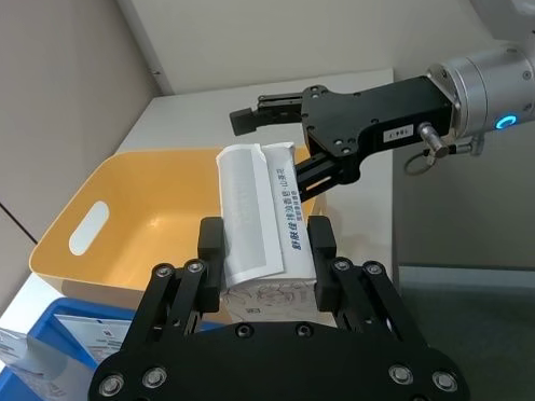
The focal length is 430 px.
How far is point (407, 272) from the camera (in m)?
1.277
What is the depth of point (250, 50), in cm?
82.0
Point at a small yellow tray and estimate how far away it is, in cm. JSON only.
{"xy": [156, 194], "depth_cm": 55.9}
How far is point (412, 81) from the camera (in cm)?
30.2
